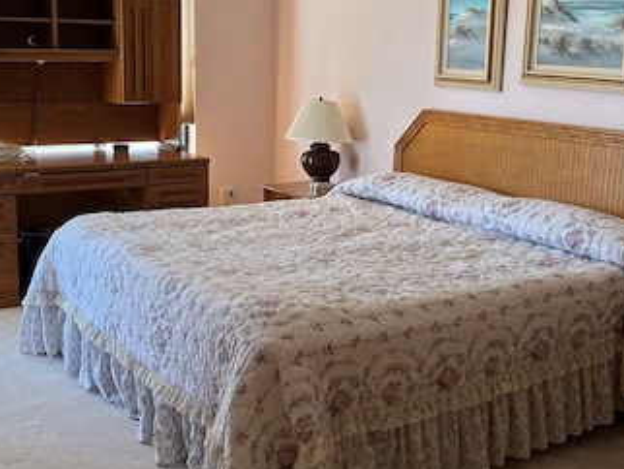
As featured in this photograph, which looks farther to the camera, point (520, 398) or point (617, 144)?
point (617, 144)

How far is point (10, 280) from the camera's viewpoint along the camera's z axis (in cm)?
498

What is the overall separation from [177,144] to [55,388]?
8.07ft

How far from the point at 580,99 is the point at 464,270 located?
1.30 metres

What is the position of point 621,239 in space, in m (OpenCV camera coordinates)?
(1.19, 0.02, 3.62)

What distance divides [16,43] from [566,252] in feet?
11.1

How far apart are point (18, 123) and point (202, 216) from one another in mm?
1748

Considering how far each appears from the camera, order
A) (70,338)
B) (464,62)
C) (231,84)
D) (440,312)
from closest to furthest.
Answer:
(440,312), (70,338), (464,62), (231,84)

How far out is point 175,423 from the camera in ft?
10.5

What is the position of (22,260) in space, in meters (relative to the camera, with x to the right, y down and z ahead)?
(-1.66, 0.15, 5.24)

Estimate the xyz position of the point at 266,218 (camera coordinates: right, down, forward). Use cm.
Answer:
(-22, -8, 448)

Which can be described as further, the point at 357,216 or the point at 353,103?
the point at 353,103

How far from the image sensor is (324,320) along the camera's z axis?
288 centimetres

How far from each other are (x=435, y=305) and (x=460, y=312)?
3.6 inches

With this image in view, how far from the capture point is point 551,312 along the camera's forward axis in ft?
10.9

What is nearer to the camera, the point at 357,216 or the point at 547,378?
the point at 547,378

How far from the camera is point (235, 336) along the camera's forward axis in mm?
2866

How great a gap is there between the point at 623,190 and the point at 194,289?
2.02m

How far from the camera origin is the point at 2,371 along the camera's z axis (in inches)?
160

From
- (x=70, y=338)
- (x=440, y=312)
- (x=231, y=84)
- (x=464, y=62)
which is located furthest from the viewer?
(x=231, y=84)

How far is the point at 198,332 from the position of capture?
304cm

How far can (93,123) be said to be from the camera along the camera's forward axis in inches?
228

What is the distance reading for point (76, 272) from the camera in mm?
3978
